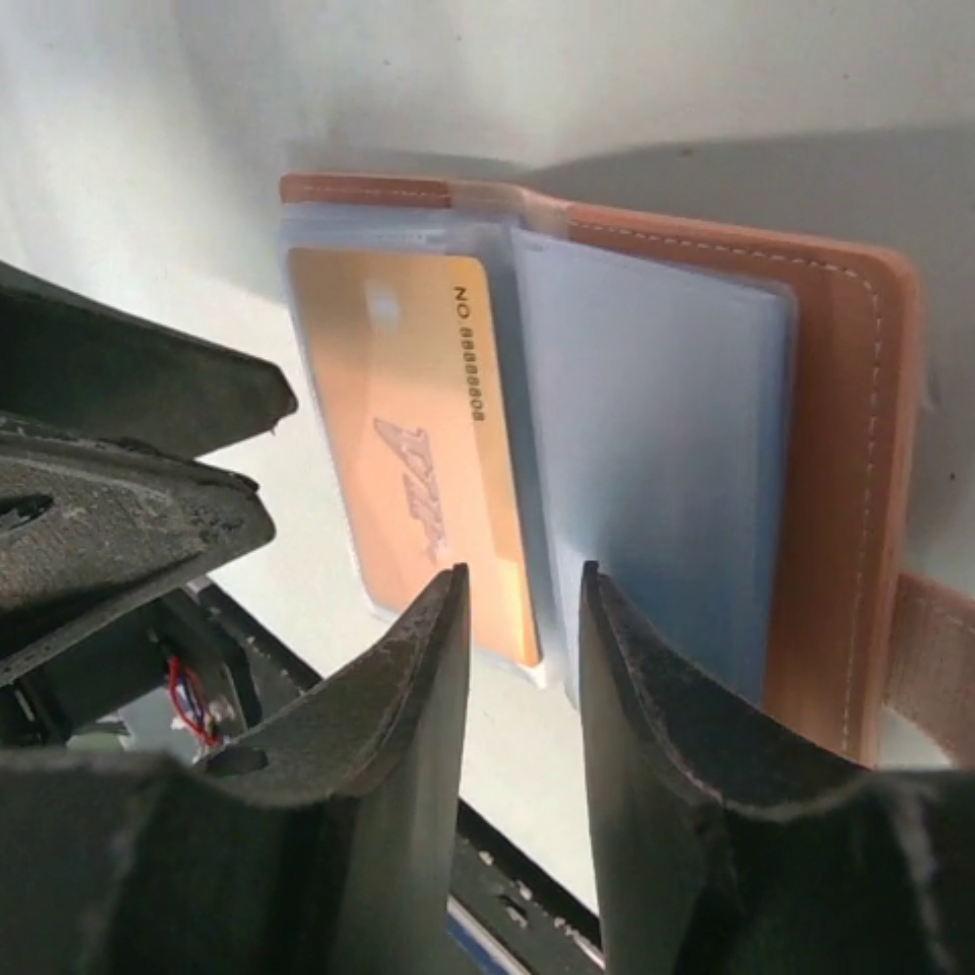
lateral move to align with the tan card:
left: 0.024 m
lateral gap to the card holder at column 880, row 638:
right: 0.049 m
